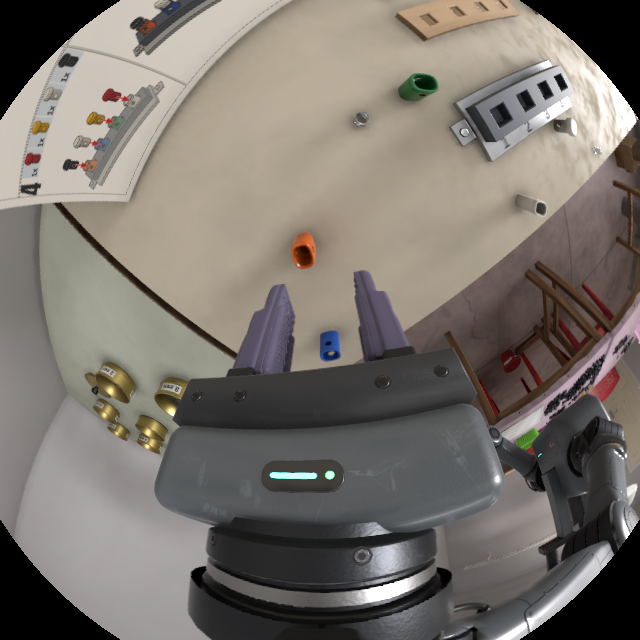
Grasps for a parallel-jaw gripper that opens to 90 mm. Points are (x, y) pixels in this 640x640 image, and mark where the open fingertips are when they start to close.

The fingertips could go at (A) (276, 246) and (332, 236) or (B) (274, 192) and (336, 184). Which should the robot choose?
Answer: A

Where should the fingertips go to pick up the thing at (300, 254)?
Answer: [[284, 250], [325, 241]]

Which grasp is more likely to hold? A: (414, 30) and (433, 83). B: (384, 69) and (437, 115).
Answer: B

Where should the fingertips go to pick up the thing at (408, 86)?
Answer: [[409, 73], [416, 110]]

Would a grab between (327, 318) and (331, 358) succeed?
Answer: Yes

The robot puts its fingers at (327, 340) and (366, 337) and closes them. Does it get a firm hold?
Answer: No

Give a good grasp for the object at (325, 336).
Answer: [[309, 337], [349, 332]]

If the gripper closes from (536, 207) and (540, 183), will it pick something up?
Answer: No

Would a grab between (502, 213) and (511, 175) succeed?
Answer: No

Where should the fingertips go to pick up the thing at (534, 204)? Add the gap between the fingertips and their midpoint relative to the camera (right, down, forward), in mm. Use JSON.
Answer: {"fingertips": [[522, 218], [526, 186]], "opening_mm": 40, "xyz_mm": [237, -135, 160]}

